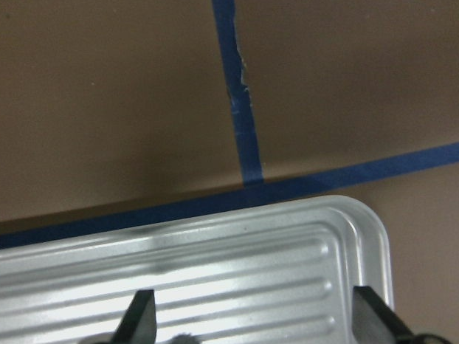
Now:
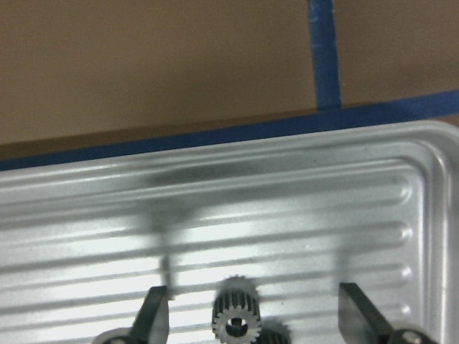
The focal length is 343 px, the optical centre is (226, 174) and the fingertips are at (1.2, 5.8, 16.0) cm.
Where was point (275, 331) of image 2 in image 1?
out of view
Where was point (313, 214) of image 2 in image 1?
[246, 275]
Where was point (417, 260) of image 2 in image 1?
[339, 309]
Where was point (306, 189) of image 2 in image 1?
[239, 253]
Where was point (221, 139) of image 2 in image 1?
[168, 215]
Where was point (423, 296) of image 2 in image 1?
[348, 341]
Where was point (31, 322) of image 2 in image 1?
out of view
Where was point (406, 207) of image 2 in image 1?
[326, 264]
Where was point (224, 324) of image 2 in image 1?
out of view
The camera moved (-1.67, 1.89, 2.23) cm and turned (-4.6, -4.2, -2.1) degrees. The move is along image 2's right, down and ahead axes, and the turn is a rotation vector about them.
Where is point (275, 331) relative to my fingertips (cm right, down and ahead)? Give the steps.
Same point in image 1: out of view, so can't triangulate
Depth by eye ≈ 15.7 cm
Right of the camera = (x - centre x) · depth / focal length = (275 - 226) · 15.7 / 343 = 2.2 cm
Down from the camera = (y - centre y) · depth / focal length = (331 - 174) · 15.7 / 343 = 7.2 cm
Offset = (right, down, depth) - fingertips = (2.2, 7.2, 15.7) - (1.2, 5.8, 16.0) = (1.0, 1.4, -0.3) cm
If I closed now, would that point be between the fingertips? maybe
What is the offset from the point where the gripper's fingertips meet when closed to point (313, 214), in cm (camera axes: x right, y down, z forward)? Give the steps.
Same point in image 1: (246, 275)
Lens distortion: small
With the camera's turn undone = (246, 275) rotated by (4.6, 4.2, 2.1) degrees = (268, 247)
Parallax in x = 268 - 313 = -45 px
Pixels from centre = 268 - 226 = 42 px
Depth = (focal length · move right - pixels from centre · move ahead) / parallax = (343 · (-1.67) - 42 · 2.23) / (-45) = (-572.81 - 93.66) / (-45) = -666.47 / (-45) = 14.8 cm
Right of the camera = (x - centre x) · depth / focal length = (313 - 226) · 14.8 / 343 = 3.8 cm
Down from the camera = (y - centre y) · depth / focal length = (214 - 174) · 14.8 / 343 = 1.7 cm
Offset = (right, down, depth) - fingertips = (3.8, 1.7, 14.8) - (1.2, 5.8, 16.0) = (2.6, -4.1, -1.2) cm
If I closed now, would that point be between the fingertips? no
